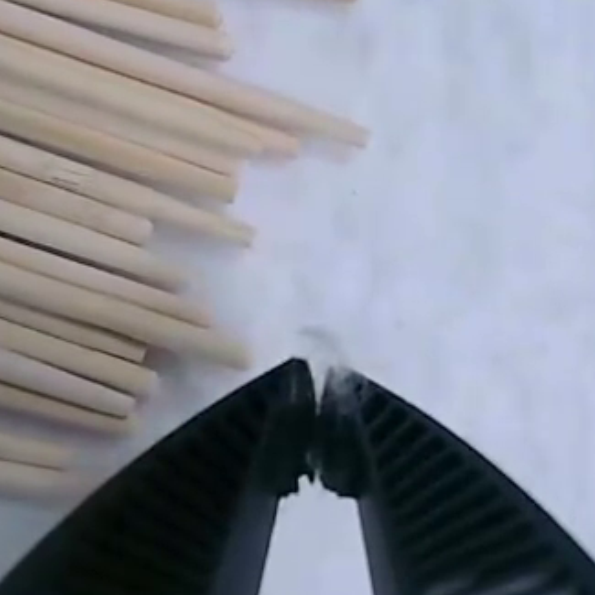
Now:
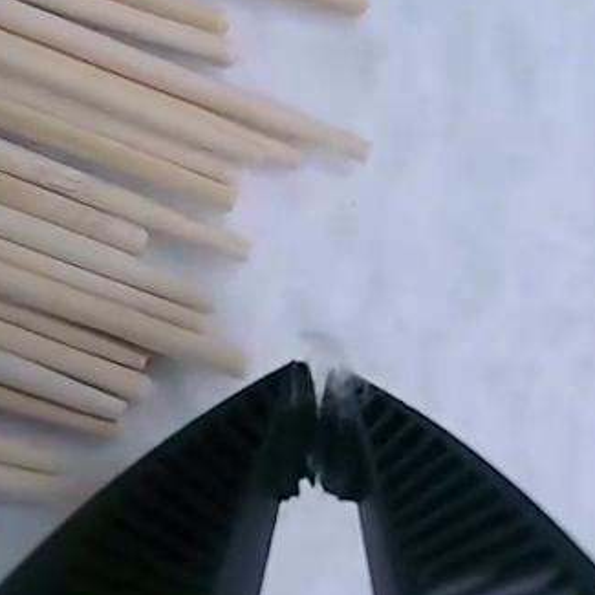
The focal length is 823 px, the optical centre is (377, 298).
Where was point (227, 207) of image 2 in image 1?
[229, 199]
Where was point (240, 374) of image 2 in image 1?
[244, 366]
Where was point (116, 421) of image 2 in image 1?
[125, 418]
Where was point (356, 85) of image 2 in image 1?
[351, 74]
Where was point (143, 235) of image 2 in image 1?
[148, 226]
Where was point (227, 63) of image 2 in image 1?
[223, 56]
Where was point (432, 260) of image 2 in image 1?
[434, 247]
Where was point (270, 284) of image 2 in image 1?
[272, 276]
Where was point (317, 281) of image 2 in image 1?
[319, 271]
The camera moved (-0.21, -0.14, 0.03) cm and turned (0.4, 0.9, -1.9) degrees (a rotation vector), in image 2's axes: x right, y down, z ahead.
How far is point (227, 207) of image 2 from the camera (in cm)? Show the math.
Match in image 1: (229, 199)
Lens distortion: small
Without the rotation = (229, 199) rotated by (-0.4, -0.9, 1.9) degrees = (219, 199)
Shift in x = 219 − 227 = -8 px, too small to triangulate
Depth by eye ≈ 16.7 cm
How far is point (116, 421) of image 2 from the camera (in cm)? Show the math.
Match in image 1: (125, 418)
Lens distortion: small
Without the rotation = (125, 418) rotated by (-0.4, -0.9, 1.9) degrees = (107, 416)
Shift in x = 107 − 116 = -9 px, too small to triangulate
Depth by eye ≈ 15.6 cm
